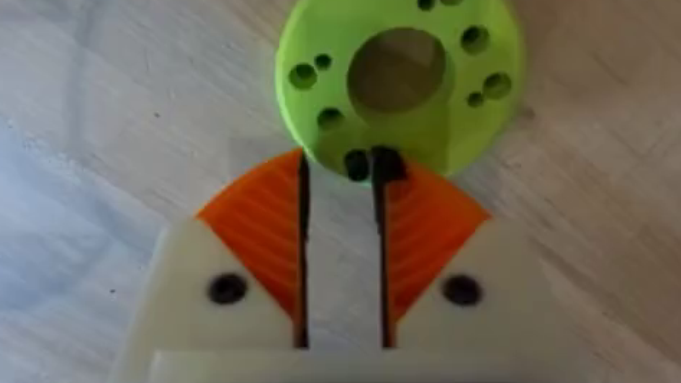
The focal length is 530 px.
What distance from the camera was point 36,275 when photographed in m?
0.24

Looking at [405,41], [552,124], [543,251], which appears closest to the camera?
[405,41]

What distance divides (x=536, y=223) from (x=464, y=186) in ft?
0.13

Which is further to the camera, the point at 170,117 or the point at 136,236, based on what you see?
the point at 136,236

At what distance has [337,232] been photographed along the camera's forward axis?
24.0 cm

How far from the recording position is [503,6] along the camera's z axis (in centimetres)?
17.9

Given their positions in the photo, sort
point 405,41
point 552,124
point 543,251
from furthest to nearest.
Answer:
point 543,251
point 552,124
point 405,41

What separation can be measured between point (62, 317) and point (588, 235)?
0.25m

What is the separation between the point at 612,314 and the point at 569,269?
0.125ft

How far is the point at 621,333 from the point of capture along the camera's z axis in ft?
0.90

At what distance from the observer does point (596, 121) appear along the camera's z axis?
0.22 m

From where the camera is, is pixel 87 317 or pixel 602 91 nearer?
pixel 602 91

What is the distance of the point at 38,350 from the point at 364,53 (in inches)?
8.58

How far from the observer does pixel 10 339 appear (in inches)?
10.30

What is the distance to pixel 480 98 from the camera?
0.20 m

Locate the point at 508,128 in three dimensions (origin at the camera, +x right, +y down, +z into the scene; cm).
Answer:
(7.1, -2.7, 22.2)

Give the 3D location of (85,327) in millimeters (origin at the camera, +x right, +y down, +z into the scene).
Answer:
(-125, 66, 260)

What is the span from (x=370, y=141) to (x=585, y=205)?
105 millimetres

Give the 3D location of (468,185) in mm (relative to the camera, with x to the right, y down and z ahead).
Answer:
(56, -3, 233)

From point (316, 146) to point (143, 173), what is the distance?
0.249 feet

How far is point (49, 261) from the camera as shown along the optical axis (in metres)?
0.24

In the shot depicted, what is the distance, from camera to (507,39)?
185mm
